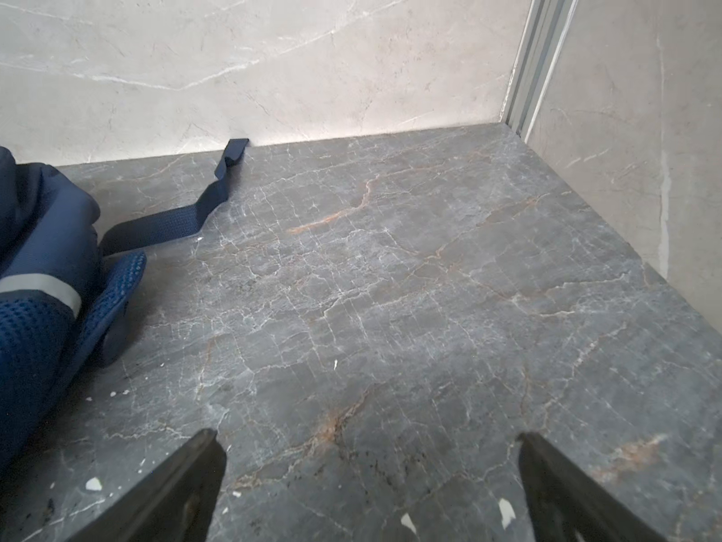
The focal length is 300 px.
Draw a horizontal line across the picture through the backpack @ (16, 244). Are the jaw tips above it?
no
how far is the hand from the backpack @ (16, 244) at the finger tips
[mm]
239
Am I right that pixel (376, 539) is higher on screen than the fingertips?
no
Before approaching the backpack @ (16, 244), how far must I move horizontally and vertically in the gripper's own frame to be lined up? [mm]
215 to the left and 21 up
